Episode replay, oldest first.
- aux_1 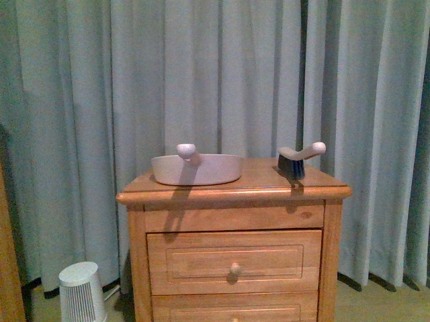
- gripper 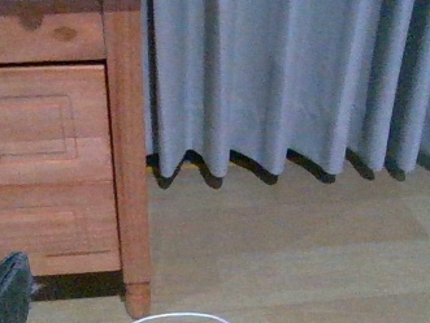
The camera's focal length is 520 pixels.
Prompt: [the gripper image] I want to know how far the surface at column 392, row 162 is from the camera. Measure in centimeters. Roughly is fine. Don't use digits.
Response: One hundred thirteen centimetres

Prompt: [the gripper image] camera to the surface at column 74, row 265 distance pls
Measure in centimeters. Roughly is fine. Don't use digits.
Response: Sixty-eight centimetres

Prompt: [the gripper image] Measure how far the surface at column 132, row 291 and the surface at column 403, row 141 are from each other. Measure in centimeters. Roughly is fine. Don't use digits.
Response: Sixty centimetres

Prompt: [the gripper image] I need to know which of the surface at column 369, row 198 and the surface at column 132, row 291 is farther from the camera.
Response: The surface at column 369, row 198

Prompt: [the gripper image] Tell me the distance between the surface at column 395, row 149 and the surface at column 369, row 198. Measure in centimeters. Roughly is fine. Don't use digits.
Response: Twelve centimetres

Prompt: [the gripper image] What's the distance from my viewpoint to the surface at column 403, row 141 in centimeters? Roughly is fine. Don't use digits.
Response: One hundred one centimetres

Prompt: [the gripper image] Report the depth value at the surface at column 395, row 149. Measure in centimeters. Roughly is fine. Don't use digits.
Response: One hundred three centimetres

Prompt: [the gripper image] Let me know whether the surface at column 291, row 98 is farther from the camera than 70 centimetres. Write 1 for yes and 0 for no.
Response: 1

